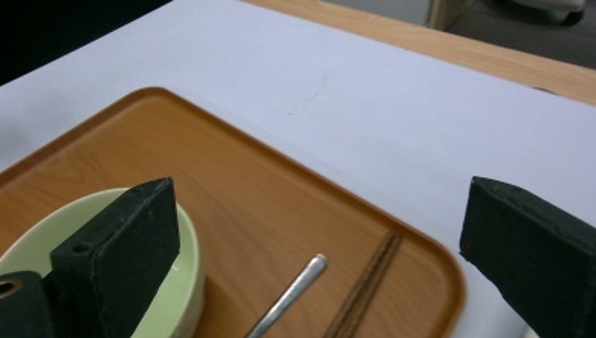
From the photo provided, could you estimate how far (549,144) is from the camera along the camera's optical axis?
0.28 m

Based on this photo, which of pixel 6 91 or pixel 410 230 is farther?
pixel 6 91

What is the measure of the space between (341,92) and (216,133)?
0.14 m

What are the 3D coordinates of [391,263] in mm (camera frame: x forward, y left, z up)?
(226, -64, -64)

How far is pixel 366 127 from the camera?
31.8 cm

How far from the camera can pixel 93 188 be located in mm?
297

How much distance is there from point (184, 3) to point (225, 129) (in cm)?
34.6

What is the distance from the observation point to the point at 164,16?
526mm

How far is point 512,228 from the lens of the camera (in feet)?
0.26

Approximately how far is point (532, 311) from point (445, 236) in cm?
17.4

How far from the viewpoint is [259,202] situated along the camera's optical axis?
26.9cm

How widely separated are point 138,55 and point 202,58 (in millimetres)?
100

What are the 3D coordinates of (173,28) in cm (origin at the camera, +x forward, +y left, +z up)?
(49.4, 18.7, 21.1)

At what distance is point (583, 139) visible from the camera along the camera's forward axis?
0.28m

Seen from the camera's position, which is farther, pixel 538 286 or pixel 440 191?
pixel 440 191

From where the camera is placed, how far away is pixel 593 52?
1318 millimetres

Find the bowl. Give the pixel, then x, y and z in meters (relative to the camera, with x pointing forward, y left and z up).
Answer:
(174, 294), at (0.221, 0.083, -0.085)

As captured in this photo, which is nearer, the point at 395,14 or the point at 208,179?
the point at 208,179
